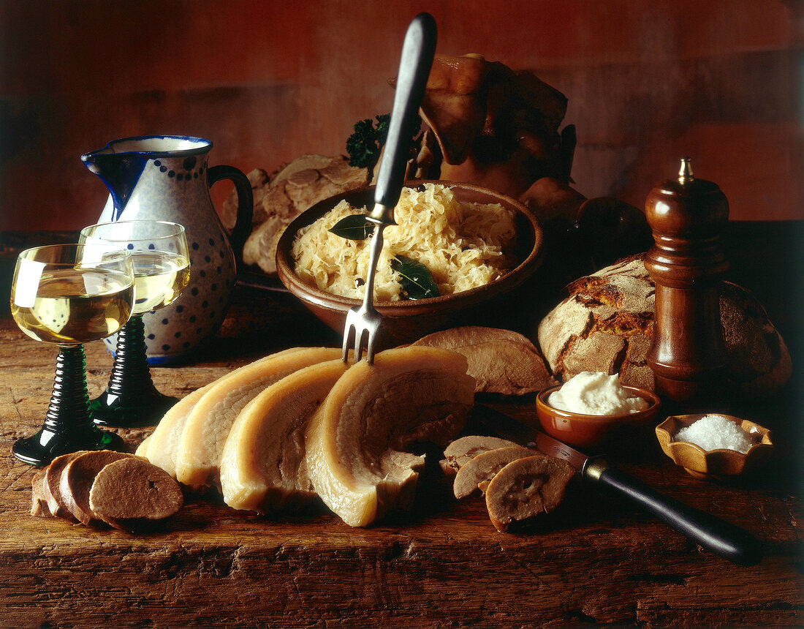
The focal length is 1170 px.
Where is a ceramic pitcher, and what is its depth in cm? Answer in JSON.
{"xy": [189, 206], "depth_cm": 100.3}
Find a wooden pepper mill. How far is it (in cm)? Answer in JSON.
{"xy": [688, 290], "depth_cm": 81.6}
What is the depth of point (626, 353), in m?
0.895
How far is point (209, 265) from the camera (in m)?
1.013
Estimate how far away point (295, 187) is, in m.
1.250
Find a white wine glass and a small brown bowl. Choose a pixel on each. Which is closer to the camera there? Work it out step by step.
White wine glass: pixel (69, 322), depth ≈ 78.8 cm
Small brown bowl: pixel (414, 311), depth ≈ 92.9 cm
Depths: 78.8 < 92.9
Closer: white wine glass
